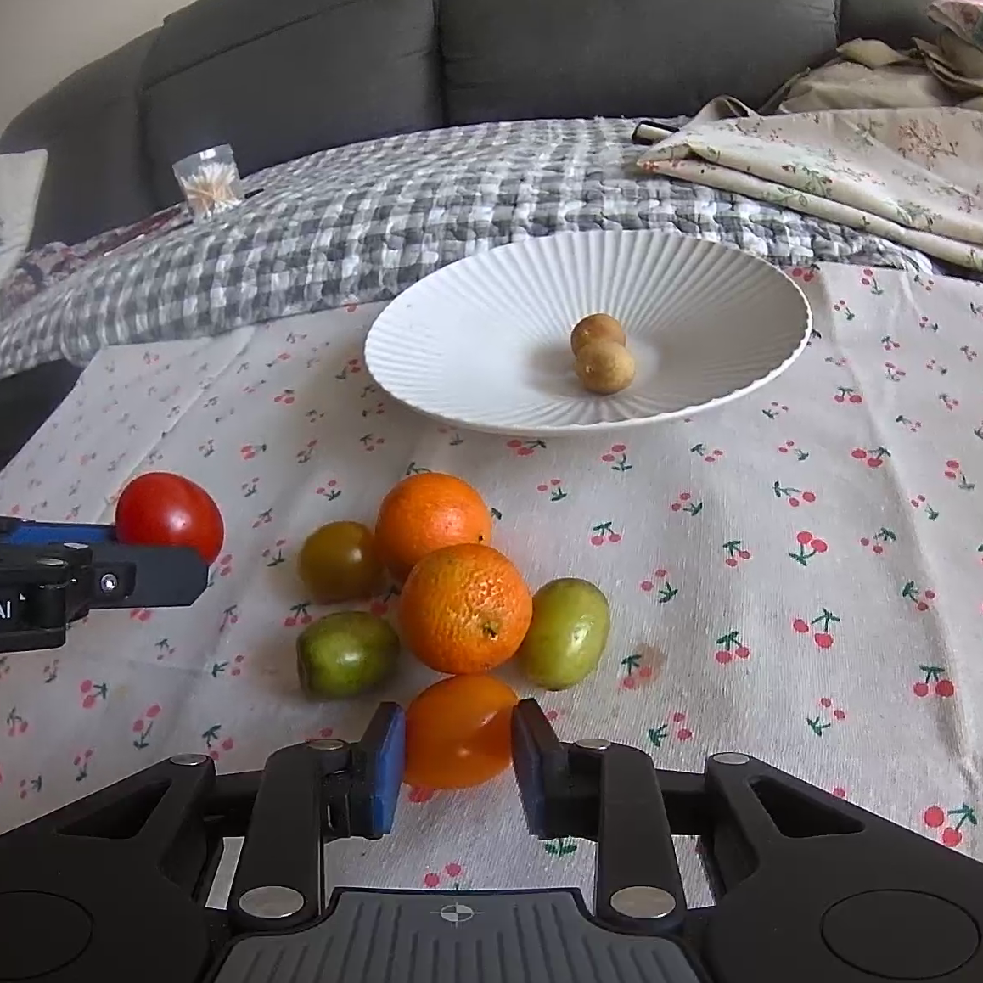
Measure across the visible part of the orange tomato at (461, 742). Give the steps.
Actual span ~ 3.2 cm
Opposite edges: (459, 790), (464, 675)
Apparent span = sqrt((464 - 459)**2 + (790 - 675)**2) = 115 px
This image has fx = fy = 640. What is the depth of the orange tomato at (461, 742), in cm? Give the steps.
Depth = focal length * actual span / apparent span = 640 * 3.2 / 115 = 17.8 cm
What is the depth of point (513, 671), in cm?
19.6
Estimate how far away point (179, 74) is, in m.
0.815
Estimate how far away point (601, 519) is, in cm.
23.8
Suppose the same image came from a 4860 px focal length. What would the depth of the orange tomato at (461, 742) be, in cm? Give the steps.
Depth = focal length * actual span / apparent span = 4860 * 3.2 / 115 = 135.2 cm
